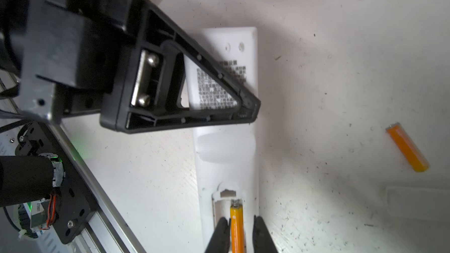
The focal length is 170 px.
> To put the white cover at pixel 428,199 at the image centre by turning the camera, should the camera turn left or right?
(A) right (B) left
(A) right
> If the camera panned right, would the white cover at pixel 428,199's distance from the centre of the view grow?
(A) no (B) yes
(A) no
